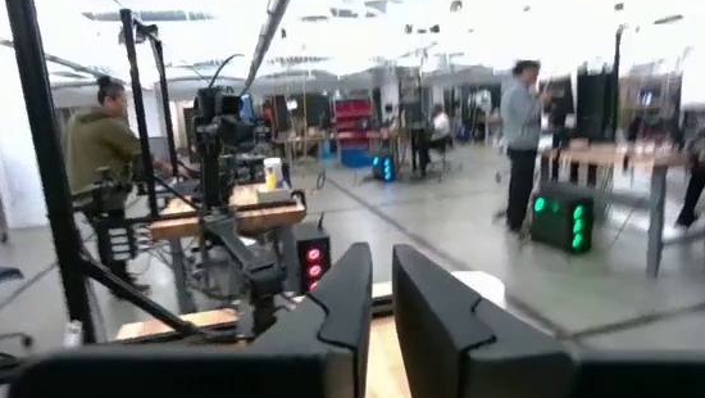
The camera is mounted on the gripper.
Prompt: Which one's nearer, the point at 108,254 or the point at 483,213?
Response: point at 108,254

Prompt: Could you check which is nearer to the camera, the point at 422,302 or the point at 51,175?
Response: point at 422,302

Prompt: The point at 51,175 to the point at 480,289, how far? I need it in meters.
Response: 0.79

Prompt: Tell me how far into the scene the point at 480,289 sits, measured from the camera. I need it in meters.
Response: 0.62

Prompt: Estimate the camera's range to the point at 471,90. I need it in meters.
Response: 5.94

